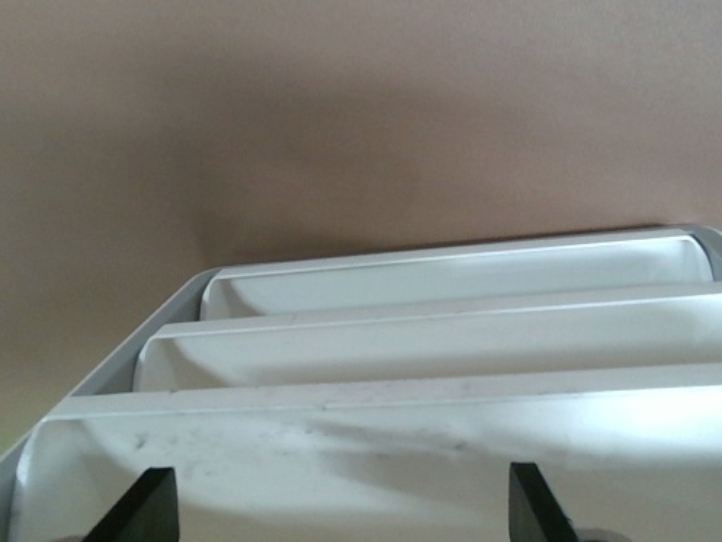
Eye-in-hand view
tool tip to the drawer at pixel (435, 410), distance please
Measure in cm. Roughly is fine.

Approximately 3 cm.

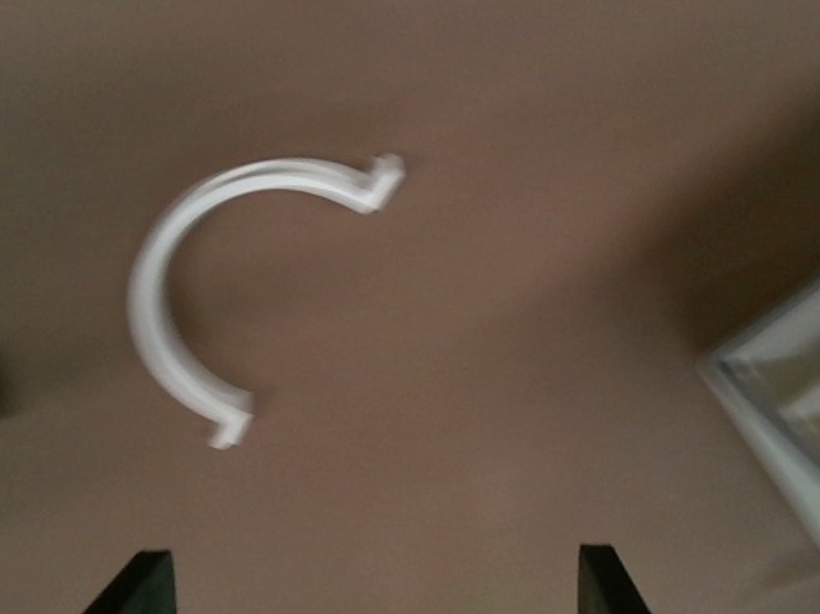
tool tip to the curved strip at pixel (152, 297), distance please
Measure in cm. Roughly is fine.

Approximately 26 cm.

